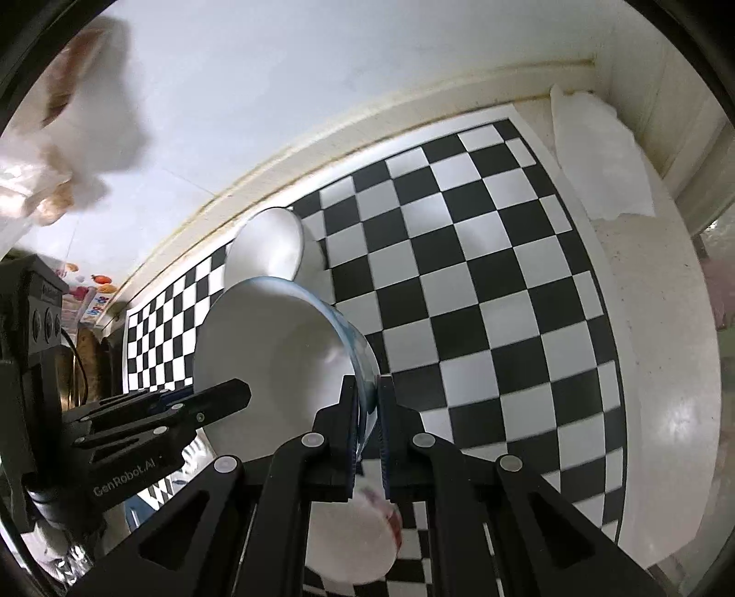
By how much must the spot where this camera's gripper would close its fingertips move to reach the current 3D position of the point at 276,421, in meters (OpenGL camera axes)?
(-0.060, -0.036, -0.040)

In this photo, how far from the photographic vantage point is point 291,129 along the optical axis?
10.79 inches

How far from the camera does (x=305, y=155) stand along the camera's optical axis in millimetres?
307

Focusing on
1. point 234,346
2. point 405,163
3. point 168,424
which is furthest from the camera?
point 405,163

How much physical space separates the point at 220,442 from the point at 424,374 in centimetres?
16.8

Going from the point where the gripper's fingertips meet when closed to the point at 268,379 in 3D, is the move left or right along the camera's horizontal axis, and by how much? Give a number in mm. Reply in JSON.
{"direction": "left", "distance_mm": 65}

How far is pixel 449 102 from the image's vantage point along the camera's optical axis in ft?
0.802

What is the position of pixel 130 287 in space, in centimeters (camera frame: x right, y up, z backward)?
(-58.4, 5.8, -52.0)

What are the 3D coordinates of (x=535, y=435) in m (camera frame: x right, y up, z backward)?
(0.138, -0.101, -0.182)

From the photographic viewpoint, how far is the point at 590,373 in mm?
171

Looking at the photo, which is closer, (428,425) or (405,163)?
(428,425)

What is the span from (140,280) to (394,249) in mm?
602

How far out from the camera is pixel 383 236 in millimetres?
273

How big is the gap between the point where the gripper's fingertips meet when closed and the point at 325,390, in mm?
57

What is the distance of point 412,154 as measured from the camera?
275mm

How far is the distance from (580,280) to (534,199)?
8.5 centimetres

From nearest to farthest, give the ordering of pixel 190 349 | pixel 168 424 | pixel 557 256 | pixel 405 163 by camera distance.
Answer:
pixel 168 424 < pixel 557 256 < pixel 405 163 < pixel 190 349

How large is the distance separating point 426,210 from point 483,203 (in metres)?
0.056

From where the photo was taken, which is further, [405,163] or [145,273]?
[145,273]

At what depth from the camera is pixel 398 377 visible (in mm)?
243

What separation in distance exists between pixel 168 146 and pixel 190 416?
0.314m

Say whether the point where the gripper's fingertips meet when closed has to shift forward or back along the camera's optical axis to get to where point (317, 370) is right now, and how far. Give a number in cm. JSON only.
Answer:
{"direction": "forward", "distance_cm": 5.0}

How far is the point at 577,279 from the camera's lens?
188mm

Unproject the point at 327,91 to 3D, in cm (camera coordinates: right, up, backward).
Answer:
(-4.0, 23.2, -23.0)

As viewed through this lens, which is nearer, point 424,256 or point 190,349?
point 424,256

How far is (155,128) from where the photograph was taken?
0.200 metres

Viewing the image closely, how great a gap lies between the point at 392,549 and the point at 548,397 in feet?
0.551
